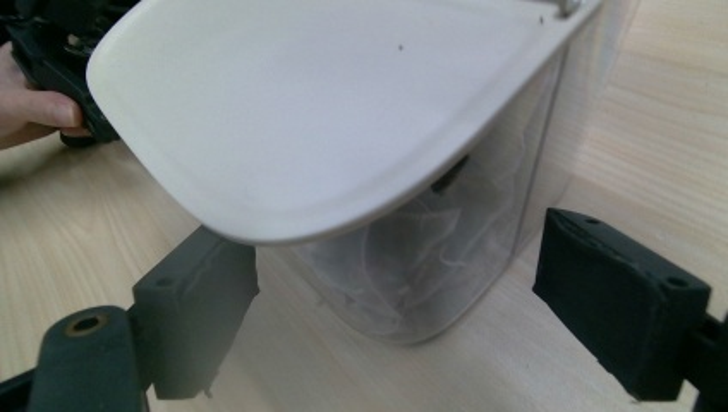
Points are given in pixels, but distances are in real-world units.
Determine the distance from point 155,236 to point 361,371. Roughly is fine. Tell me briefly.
Estimated: 6 in.
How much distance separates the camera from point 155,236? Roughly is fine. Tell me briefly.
9 in.
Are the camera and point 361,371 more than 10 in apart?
no
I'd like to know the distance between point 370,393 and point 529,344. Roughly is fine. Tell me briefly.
Best guess: 3 in.
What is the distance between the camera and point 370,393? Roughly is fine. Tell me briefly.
6 in from the camera.
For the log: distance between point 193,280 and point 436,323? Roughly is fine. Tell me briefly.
Roughly 4 in in a straight line.
